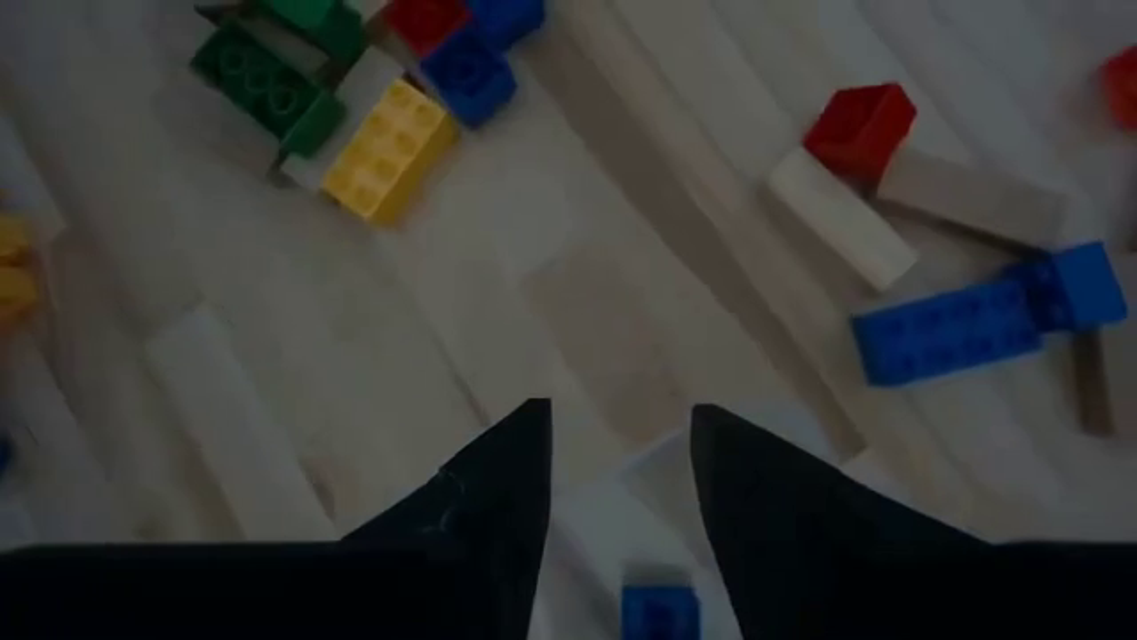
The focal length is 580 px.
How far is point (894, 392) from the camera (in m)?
0.258
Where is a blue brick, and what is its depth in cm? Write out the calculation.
Location: (1075, 296)
Endpoints: (1056, 252), (1078, 329)
Size in the image = sqrt((1078 - 1056)^2 + (329 - 252)^2) = 80 px
Actual size ≈ 3.1 cm
Distance = focal length * actual size / size in the image = 580 * 3.1 / 80 = 22.5 cm
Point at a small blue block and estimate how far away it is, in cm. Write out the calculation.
Location: (658, 607)
Endpoints: (620, 613), (699, 613)
Size in the image = 699 - 620 = 79 px
Actual size ≈ 3.4 cm
Distance = focal length * actual size / size in the image = 580 * 3.4 / 79 = 25.0 cm
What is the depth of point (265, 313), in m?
0.290
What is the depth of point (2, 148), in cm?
31.3
